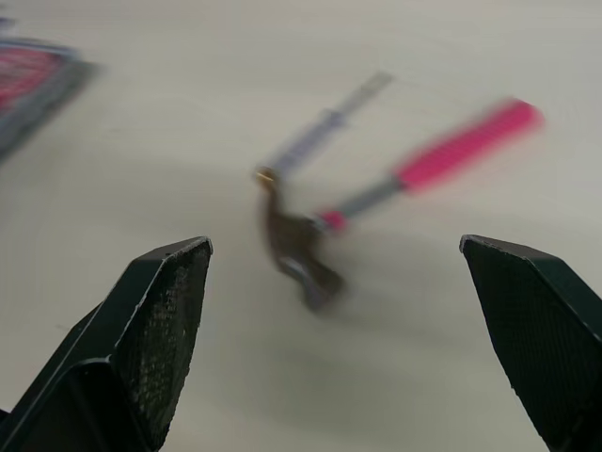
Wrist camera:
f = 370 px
In three-dimensional space, how far apart are the point at (x=311, y=136) and the point at (x=518, y=307)? Tell me briefly.
Answer: approx 17.4 centimeters
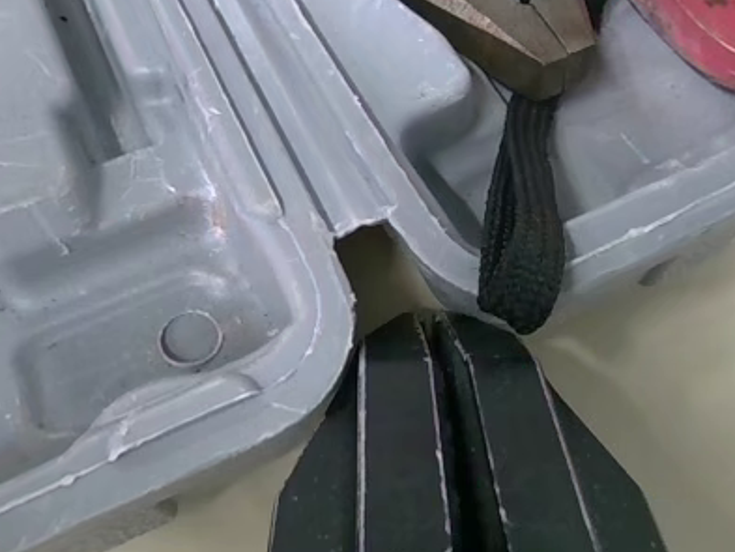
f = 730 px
In three-dimensional space, how far apart are the point at (x=709, y=326) and the point at (x=197, y=337)? Tell me briefly.
Answer: approx 7.0 centimeters
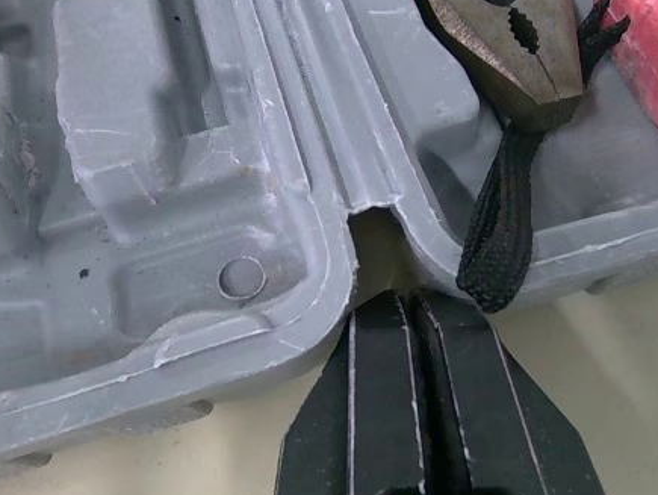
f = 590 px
In three-dimensional space, how far apart are the point at (x=598, y=320) and the point at (x=276, y=55)? Tell me briefly.
Answer: approx 7.8 centimeters
